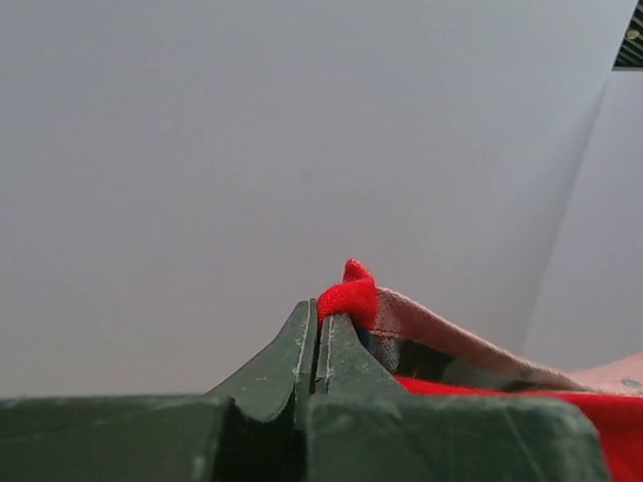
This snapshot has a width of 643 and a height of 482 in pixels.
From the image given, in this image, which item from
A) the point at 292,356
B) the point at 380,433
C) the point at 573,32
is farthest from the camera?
the point at 573,32

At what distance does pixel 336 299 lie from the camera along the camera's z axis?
0.438 ft

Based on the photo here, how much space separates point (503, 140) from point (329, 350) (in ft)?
2.353

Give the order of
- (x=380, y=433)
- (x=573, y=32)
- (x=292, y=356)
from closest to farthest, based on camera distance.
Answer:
(x=380, y=433) → (x=292, y=356) → (x=573, y=32)

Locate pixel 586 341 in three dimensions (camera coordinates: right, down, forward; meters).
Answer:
(0.529, 0.200, 0.885)

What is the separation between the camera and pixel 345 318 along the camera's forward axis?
12.6 centimetres

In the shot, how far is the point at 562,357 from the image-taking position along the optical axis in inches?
36.47

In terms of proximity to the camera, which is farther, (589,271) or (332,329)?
(589,271)

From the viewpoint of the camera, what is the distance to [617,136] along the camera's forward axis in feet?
2.715

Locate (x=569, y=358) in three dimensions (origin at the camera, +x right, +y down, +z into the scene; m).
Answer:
(0.510, 0.243, 0.915)

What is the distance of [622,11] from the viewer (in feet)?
2.522

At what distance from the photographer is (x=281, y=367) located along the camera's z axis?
9.0 cm

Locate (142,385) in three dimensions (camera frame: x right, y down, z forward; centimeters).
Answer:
(-21.4, 17.3, 55.0)

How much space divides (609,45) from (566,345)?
22.45 inches

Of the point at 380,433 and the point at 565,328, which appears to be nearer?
the point at 380,433

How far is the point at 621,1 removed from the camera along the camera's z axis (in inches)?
29.83

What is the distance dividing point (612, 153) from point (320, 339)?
3.029 feet

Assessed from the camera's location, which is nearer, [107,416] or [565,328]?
[107,416]

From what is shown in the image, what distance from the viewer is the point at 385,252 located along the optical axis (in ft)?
2.269

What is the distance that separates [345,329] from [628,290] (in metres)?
0.906

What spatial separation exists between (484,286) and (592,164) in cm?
31.7

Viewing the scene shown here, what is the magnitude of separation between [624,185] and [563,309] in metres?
0.269

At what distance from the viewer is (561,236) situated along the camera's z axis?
3.003 ft
